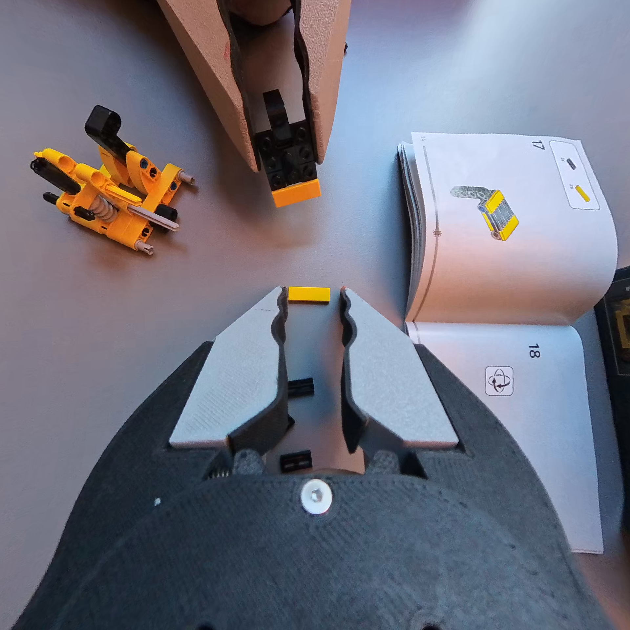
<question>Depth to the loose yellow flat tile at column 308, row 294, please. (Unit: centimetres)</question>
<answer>15.2</answer>
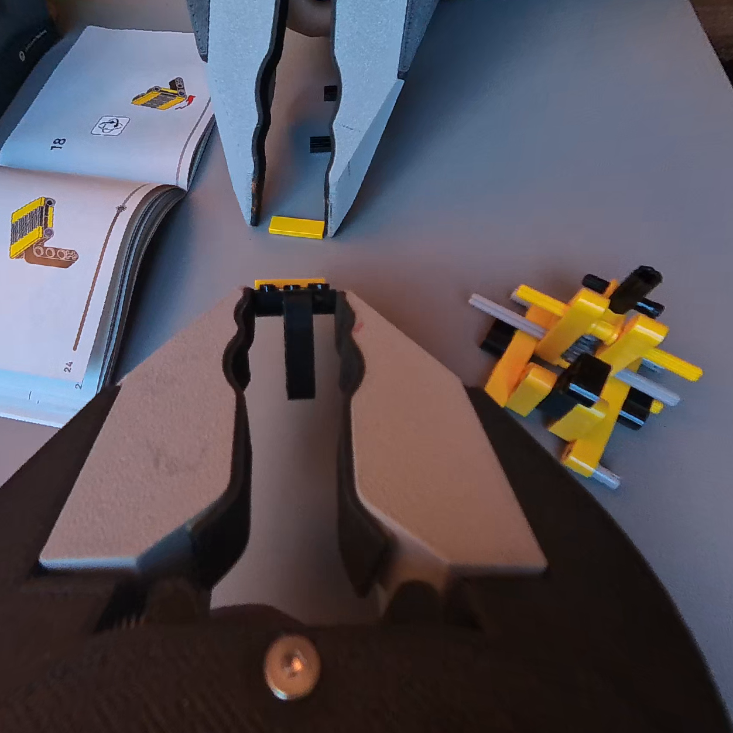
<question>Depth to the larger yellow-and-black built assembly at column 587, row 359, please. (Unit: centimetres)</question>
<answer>14.4</answer>
